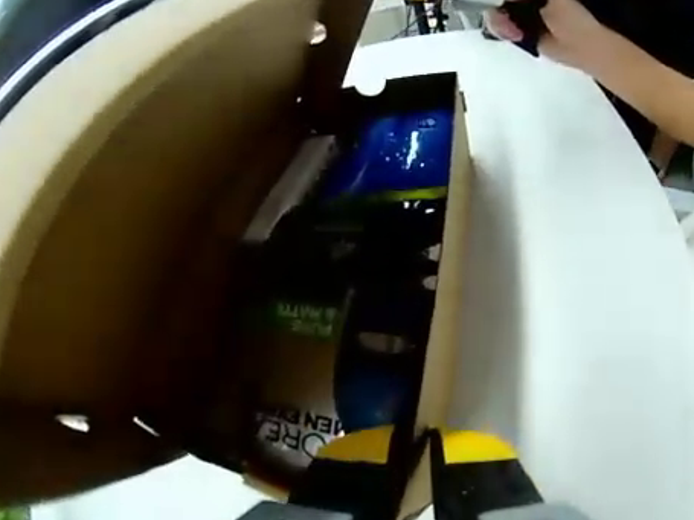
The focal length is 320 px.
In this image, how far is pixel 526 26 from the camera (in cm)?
18.3

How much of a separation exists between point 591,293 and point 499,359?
80 mm

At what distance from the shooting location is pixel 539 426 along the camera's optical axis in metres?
0.138

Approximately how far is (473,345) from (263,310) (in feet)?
0.421

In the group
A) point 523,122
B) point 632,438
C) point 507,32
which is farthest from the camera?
point 523,122

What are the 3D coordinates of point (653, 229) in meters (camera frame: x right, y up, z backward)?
(0.239, 0.032, -0.167)

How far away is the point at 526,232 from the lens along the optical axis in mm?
214

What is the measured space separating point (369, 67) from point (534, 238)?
0.491 meters

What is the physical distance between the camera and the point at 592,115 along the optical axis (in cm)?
26.5

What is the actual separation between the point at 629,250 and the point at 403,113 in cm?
21.0

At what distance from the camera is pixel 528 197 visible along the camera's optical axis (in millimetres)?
231

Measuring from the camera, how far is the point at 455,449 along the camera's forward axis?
0.083 metres

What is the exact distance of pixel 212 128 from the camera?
17.7 centimetres

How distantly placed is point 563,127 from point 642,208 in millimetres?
133

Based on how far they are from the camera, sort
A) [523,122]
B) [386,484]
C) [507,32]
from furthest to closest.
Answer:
[523,122]
[507,32]
[386,484]

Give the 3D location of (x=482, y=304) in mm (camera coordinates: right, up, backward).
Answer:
(89, -29, -197)

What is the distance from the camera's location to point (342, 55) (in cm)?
24.1

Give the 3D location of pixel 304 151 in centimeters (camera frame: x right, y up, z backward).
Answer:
(-3.8, 9.1, -26.1)

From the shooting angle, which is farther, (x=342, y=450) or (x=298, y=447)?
(x=298, y=447)

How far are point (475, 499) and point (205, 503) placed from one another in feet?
0.789

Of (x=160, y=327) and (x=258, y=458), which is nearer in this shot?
(x=258, y=458)

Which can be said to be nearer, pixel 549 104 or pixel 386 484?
pixel 386 484

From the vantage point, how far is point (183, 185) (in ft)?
0.548
